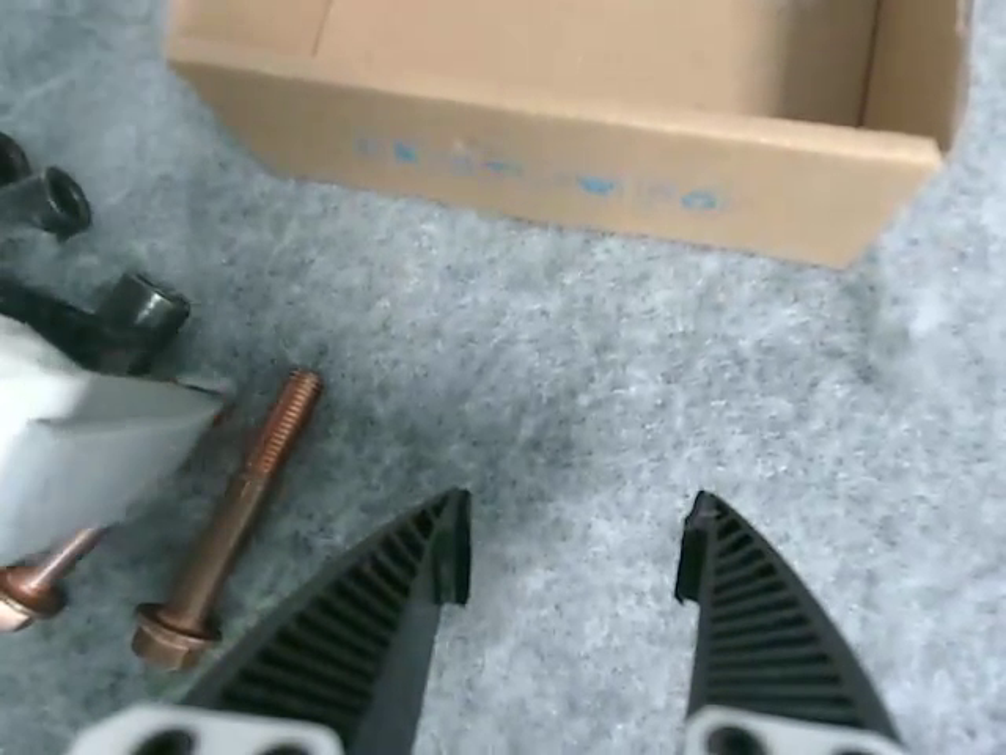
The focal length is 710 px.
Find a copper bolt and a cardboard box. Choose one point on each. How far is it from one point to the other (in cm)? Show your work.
Copper bolt: pixel (234, 513), depth ≈ 16.8 cm
Cardboard box: pixel (583, 148), depth ≈ 14.2 cm
Difference in the image plane ≈ 11.2 cm
Depth difference = 16.8 − 14.2 = 2.6 cm
Straight-line distance = √(difference in the image plane² + depth difference²) = √(11.2² + 2.6²) = 11.5 cm
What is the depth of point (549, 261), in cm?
18.0
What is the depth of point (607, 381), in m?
0.172
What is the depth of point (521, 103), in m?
0.134
